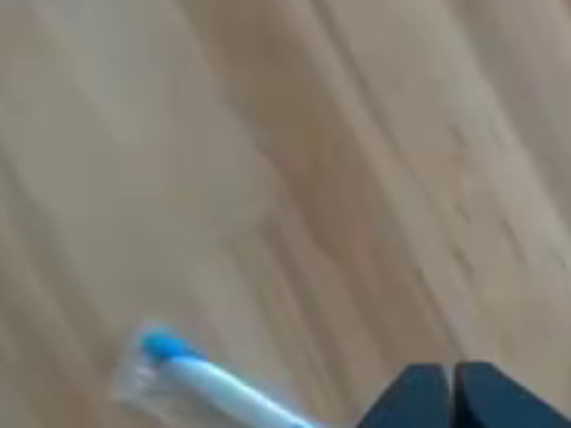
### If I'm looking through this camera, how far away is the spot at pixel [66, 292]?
33.9cm.

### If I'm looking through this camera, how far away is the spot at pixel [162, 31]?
34.7cm.

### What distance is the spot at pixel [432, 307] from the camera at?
34.9cm.

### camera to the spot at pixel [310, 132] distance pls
34.6cm.

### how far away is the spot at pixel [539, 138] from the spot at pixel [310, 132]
8.5cm.

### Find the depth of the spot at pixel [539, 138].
35.0cm.

